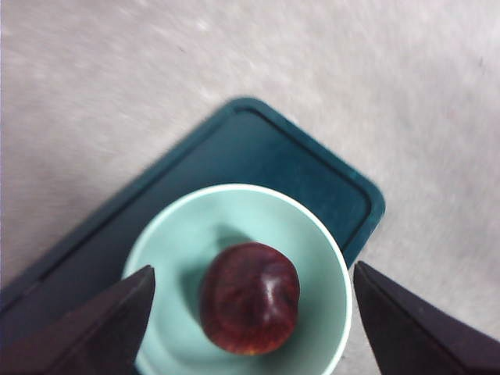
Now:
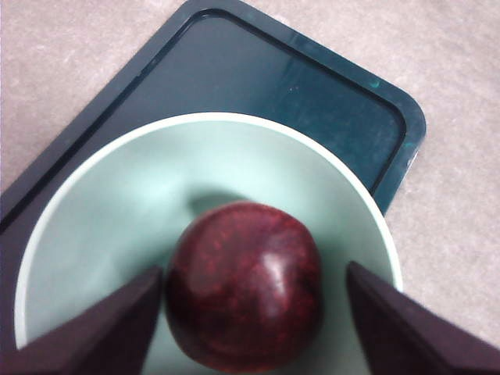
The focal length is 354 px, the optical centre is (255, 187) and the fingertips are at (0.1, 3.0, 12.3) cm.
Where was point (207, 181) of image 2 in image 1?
[231, 227]
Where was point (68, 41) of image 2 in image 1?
[144, 115]
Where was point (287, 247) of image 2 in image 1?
[276, 272]
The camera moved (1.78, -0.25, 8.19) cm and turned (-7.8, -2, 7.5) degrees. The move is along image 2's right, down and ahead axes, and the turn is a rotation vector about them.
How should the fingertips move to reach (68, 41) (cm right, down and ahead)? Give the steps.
Match in image 1: (144, 115)
Lens distortion: small
Corrected for the turn = (144, 115) rotated by (7.8, 2, -7.5) degrees = (142, 79)
Shift in x = 142 - 68 = 74 px
Pixels from centre = 142 - 255 = -113 px
Depth = (focal length * move right - pixels from centre * move ahead) / shift = (354 * 1.78 - (-113) * 8.19) / 74 = (630.12 - (-925.47)) / 74 = 1555.59 / 74 = 21.0 cm
Right of the camera = (x - centre x) * depth / focal length = (68 - 255) * 21.0 / 354 = -11.1 cm
Down from the camera = (y - centre y) * depth / focal length = (41 - 187) * 21.0 / 354 = -8.7 cm
From the fingertips = (right, down, depth) - fingertips = (-11.1, -8.7, 21.0) - (0.1, 3.0, 12.3) = (-11.2, -11.7, 8.7) cm
Would the fingertips close on that exact spot? no
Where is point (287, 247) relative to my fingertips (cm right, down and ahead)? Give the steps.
Match in image 1: (276, 272)
Lens distortion: small
Corrected for the turn = (276, 272) rotated by (7.8, 2, -7.5) degrees = (295, 218)
Shift in y = 218 - 247 = -29 px
Pixels from centre = 218 - 187 = 31 px
Depth = (focal length * move down - pixels from centre * move ahead) / shift = (354 * (-0.25) - 31 * 8.19) / (-29) = (-88.5 - 253.89) / (-29) = -342.39 / (-29) = 11.8 cm
Right of the camera = (x - centre x) * depth / focal length = (287 - 255) * 11.8 / 354 = 1.1 cm
Down from the camera = (y - centre y) * depth / focal length = (247 - 187) * 11.8 / 354 = 2.0 cm
From the fingertips = (right, down, depth) - fingertips = (1.1, 2.0, 11.8) - (0.1, 3.0, 12.3) = (1.0, -1.0, -0.5) cm
Would the fingertips close on that exact spot? maybe
